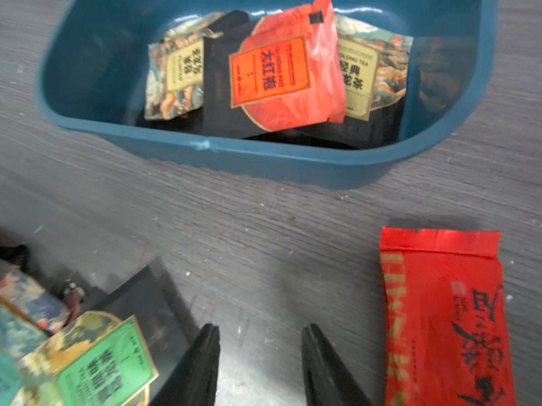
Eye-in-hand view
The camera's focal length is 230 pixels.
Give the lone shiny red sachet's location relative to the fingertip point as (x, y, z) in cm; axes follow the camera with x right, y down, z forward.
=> (8.6, 0.0, 1.5)
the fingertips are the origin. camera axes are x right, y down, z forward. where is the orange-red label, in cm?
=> (0.2, -12.0, 3.3)
